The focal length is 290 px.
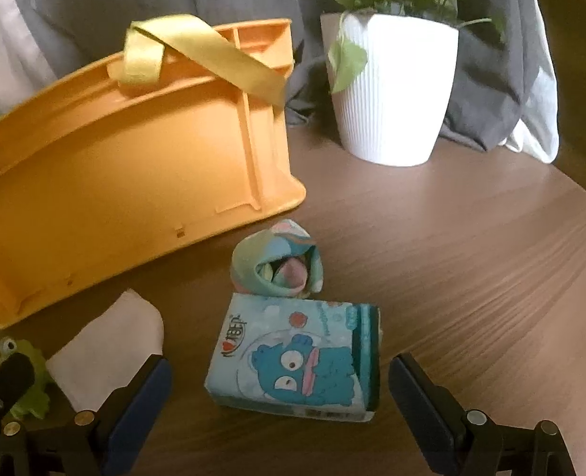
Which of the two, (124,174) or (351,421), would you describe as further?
(124,174)

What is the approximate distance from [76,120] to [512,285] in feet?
0.934

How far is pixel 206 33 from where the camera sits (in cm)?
10.9

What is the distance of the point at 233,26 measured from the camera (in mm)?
121

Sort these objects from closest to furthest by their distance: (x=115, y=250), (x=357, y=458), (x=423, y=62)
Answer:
(x=357, y=458) → (x=115, y=250) → (x=423, y=62)

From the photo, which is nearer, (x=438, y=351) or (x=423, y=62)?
(x=438, y=351)

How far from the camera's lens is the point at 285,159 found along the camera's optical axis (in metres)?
0.218

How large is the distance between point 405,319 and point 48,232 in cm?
22.9

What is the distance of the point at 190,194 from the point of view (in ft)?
0.610

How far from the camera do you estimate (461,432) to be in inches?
2.21

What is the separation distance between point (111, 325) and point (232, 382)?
100 mm

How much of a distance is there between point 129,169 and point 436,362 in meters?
0.203

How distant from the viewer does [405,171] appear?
0.279m

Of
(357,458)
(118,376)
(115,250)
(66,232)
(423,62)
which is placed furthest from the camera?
(423,62)

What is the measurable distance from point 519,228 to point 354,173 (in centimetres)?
16.8

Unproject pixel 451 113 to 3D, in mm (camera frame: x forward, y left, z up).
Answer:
(345, -224, 182)

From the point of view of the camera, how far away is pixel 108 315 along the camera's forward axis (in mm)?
156

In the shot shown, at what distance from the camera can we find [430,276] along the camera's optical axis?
0.172m

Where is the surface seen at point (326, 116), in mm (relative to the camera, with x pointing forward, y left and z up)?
(379, -46, 169)

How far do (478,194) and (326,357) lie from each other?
0.781 ft

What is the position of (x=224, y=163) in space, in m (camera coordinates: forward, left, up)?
(0.185, 0.044, 0.050)

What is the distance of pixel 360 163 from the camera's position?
0.956 feet

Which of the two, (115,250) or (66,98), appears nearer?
(66,98)
